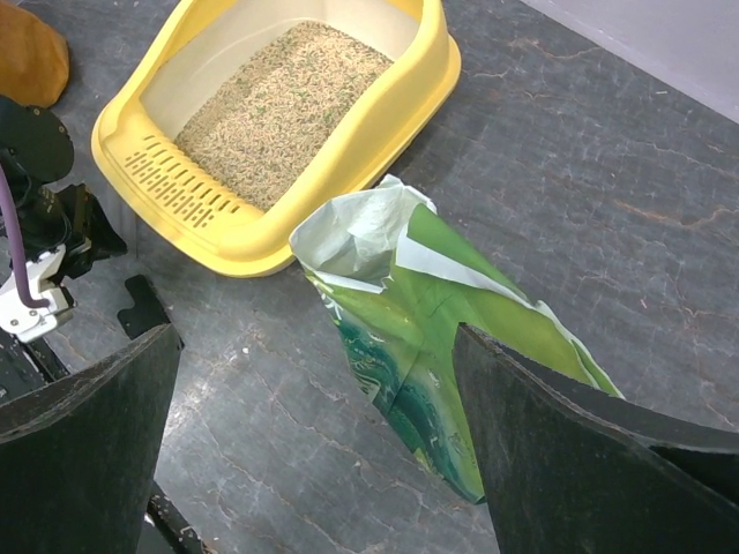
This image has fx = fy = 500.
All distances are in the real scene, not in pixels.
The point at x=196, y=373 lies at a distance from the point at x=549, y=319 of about 403 mm.
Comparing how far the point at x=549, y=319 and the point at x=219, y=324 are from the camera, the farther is the point at x=219, y=324.
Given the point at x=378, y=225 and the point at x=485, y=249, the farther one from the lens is the point at x=485, y=249.
